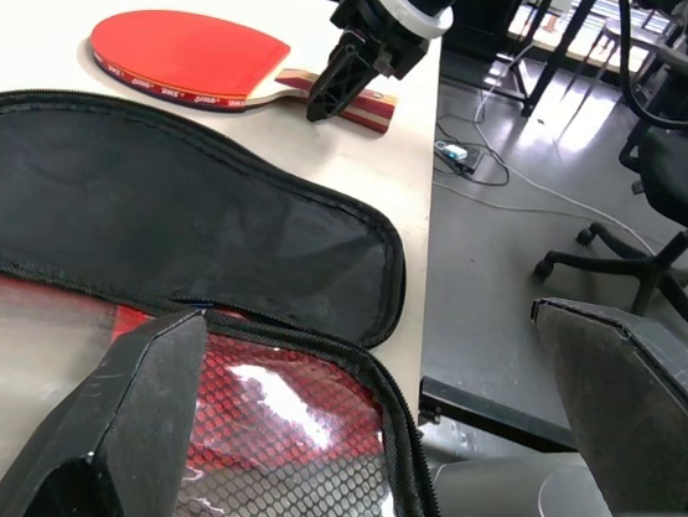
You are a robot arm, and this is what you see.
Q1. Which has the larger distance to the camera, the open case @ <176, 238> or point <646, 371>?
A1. open case @ <176, 238>

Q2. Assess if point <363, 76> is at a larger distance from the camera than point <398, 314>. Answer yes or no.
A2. Yes.

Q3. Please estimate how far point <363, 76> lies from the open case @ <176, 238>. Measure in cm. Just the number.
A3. 17.8

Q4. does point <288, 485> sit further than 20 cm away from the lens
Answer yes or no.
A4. No.

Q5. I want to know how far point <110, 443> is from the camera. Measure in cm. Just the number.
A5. 6.0

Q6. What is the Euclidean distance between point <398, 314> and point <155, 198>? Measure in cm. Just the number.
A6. 14.4

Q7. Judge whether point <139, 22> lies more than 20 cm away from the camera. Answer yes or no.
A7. Yes.

